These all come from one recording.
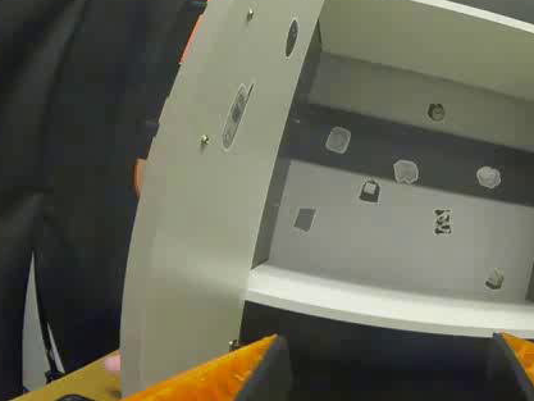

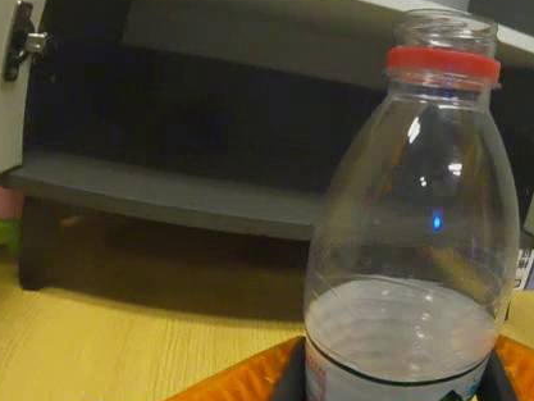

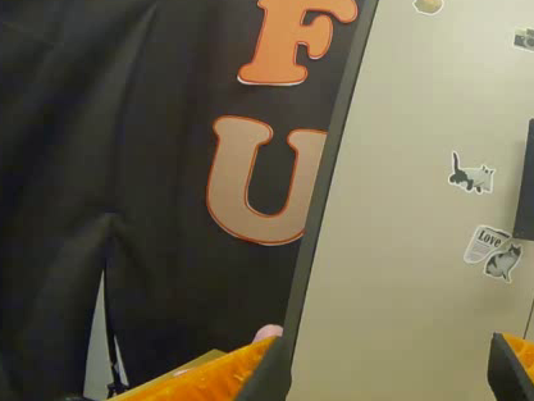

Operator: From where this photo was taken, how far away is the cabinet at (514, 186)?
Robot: around 38 centimetres
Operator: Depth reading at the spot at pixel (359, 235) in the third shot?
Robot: around 43 centimetres
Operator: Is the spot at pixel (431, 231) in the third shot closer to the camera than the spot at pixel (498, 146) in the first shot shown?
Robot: yes
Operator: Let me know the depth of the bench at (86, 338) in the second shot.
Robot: around 30 centimetres
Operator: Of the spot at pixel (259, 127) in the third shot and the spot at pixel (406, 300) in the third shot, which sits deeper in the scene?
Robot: the spot at pixel (259, 127) in the third shot
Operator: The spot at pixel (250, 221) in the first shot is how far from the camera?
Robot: around 40 centimetres
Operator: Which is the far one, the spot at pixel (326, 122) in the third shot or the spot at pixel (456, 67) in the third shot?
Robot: the spot at pixel (326, 122) in the third shot
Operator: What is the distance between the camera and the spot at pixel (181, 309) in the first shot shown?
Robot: around 26 centimetres
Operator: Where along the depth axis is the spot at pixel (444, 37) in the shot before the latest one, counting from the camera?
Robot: around 8 centimetres
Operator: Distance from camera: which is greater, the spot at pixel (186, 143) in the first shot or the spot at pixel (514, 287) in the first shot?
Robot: the spot at pixel (514, 287) in the first shot
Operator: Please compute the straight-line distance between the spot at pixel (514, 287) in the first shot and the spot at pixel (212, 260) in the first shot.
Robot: around 61 centimetres
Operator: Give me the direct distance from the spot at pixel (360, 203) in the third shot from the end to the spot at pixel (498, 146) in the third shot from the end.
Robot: around 29 centimetres
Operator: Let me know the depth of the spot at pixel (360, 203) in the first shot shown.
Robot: around 70 centimetres
